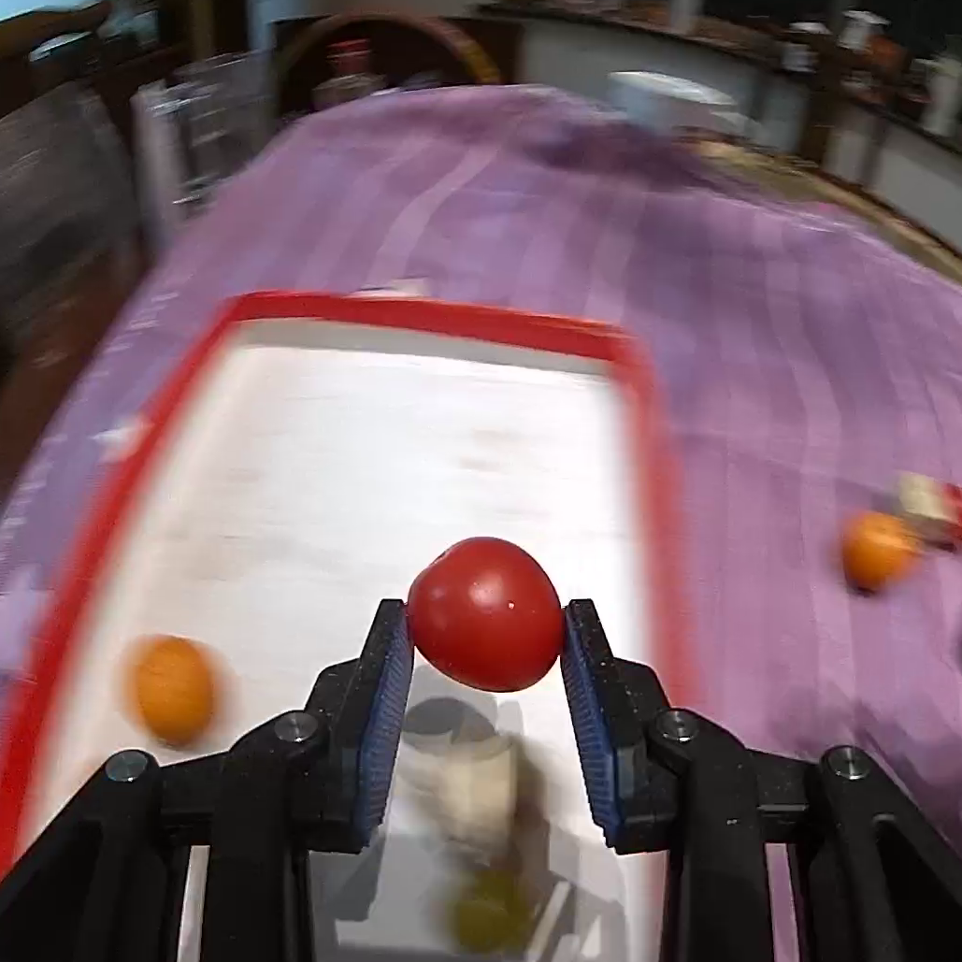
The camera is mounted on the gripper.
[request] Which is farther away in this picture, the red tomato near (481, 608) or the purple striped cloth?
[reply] the purple striped cloth
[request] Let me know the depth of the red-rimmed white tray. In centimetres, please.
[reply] 24.4 centimeters
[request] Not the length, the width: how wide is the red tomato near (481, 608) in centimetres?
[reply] 3.3 centimeters
